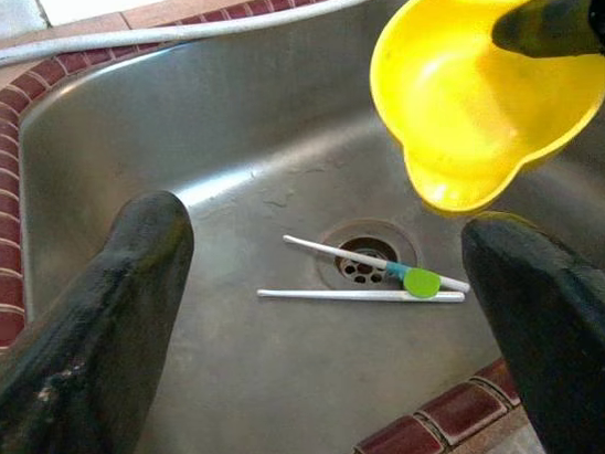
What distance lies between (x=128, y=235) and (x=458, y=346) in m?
0.27

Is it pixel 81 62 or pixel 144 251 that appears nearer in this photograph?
pixel 144 251

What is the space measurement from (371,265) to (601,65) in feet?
0.68

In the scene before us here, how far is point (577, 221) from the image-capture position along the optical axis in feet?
1.19

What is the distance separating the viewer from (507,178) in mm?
198

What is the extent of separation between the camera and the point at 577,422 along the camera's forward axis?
67 millimetres

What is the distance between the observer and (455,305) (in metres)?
0.33

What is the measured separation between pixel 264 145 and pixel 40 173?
207mm

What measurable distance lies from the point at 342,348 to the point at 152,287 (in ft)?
0.82

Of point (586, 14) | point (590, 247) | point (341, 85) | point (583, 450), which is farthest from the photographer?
point (341, 85)

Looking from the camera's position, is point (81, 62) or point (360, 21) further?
point (360, 21)

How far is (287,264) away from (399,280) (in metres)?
0.09

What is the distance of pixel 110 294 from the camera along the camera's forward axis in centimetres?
6.6

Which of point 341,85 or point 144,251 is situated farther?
point 341,85

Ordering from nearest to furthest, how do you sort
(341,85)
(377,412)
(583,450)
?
(583,450) → (377,412) → (341,85)

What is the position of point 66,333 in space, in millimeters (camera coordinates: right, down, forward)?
(-32, 14, 60)

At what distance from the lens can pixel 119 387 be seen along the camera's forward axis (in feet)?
0.22

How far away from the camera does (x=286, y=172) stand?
0.43m

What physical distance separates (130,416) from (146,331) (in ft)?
0.04

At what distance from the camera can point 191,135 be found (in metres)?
0.38

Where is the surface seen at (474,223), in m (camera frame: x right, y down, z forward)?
(0.039, -0.001, 0.100)

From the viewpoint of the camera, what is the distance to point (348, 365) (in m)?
0.30

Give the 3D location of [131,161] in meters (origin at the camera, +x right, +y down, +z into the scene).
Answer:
(-0.137, -0.052, 0.353)
